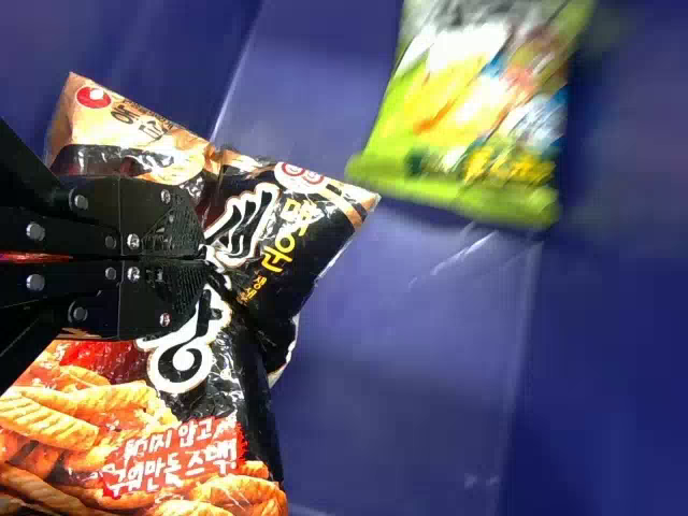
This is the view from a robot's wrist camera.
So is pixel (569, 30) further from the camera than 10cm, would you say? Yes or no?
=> Yes.
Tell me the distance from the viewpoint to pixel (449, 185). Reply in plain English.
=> Around 32.5cm.
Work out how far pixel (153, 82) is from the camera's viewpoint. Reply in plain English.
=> Maybe 29.8cm.
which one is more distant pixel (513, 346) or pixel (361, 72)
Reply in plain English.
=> Pixel (361, 72), I'd say.
